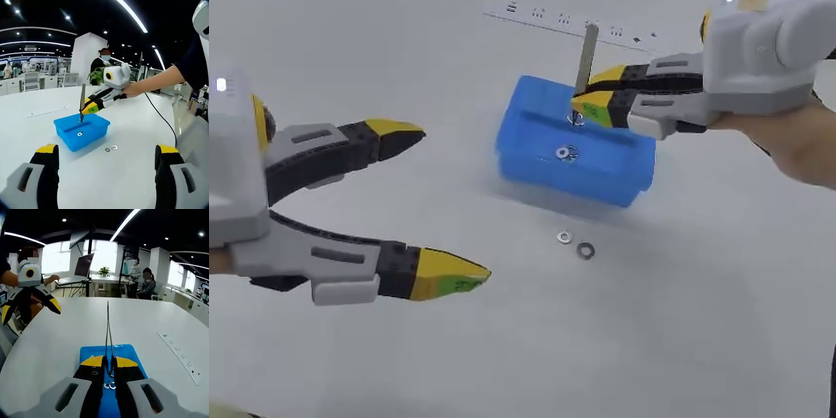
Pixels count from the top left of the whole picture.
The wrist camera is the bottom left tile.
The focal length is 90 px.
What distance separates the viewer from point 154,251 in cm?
298.3

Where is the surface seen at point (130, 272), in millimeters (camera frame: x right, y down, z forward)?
(508, -819, 1662)

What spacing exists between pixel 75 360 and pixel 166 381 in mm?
242

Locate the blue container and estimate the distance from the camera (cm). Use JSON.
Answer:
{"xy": [128, 350], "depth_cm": 20.3}

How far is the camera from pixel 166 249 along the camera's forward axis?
2.701 m

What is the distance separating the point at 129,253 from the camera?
4.892ft

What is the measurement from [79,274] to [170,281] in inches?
194.75

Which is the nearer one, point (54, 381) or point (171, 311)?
point (54, 381)

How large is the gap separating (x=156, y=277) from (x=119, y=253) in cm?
203.3

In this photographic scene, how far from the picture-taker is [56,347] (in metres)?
0.238

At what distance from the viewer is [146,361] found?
211mm

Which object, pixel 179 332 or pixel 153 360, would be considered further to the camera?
pixel 179 332

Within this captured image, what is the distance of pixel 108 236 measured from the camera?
304.0 cm

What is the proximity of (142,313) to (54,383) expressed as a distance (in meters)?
0.511

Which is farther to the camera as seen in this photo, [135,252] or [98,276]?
[98,276]

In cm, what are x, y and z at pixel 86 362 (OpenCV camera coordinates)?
(-2.0, 5.2, 8.7)

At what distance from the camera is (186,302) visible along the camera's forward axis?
6.530 ft

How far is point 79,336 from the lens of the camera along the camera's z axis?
0.962 feet
